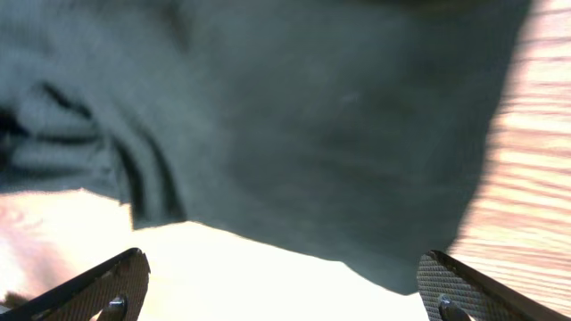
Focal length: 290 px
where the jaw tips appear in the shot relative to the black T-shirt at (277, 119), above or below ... below
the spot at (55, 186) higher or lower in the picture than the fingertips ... higher
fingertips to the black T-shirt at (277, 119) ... left by 0 cm, then up by 2 cm, then forward by 9 cm
